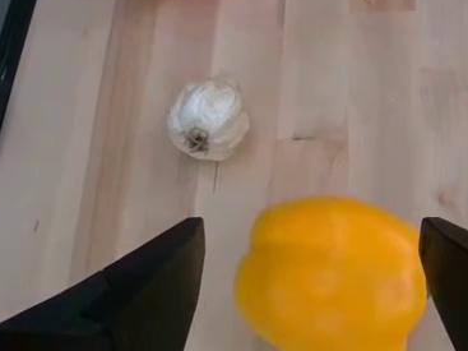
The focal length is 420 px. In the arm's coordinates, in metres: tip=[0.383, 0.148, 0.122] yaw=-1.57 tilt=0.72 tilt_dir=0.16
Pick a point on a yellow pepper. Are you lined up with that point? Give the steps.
Yellow pepper: at (330, 281)
Where the gripper would land if it went straight down: (333, 267)
Offset right in the image ≈ -0.001 m
Offset up in the image ≈ -0.005 m
Image right, in the arm's axes = (cos(yaw), sin(yaw)) = (cos(-1.57), sin(-1.57)) = (0.001, -1.000)
Image up, in the arm's axes = (-sin(yaw), cos(yaw)) = (1.000, 0.001)
Move = offset right · image right + offset up · image up = -0.001 · (0.001, -1.000) + (-0.005) · (1.000, 0.001) = (-0.005, 0.001) m
Target = tip + move = (0.383, 0.148) + (-0.005, 0.001) = (0.378, 0.149) m
Length of the move = √((-0.005)² + 0.001²) = 0.005 m
Lined up (within 0.02 m)? 0.005 < 0.02, so yes
